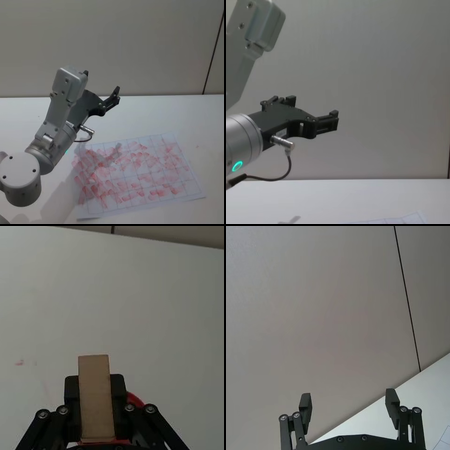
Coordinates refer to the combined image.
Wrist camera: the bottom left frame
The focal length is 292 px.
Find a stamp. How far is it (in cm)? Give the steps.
Pixel: (94, 397)
Edges: (80, 399), (111, 398)
Apparent size = √((111 − 80)² + (399 − 398)²) = 31 px
Physical size ≈ 1.6 cm
Distance from the camera = focal length × physical size ÷ apparent size = 292 × 1.6 ÷ 31 = 15.1 cm
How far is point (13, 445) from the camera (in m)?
0.23
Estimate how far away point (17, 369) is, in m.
0.27
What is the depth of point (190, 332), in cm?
31.2
